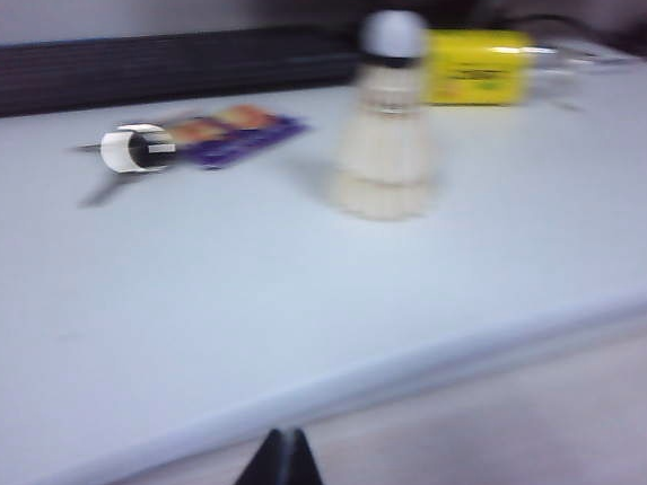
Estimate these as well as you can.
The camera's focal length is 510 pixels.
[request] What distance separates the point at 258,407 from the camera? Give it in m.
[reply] 0.203 m
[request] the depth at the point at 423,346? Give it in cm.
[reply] 22.8 cm
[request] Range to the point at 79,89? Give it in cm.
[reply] 40.6 cm
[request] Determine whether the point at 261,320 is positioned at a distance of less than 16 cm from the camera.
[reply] no
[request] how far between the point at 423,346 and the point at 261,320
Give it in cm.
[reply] 7.5 cm
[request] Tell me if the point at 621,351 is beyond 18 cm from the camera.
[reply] yes
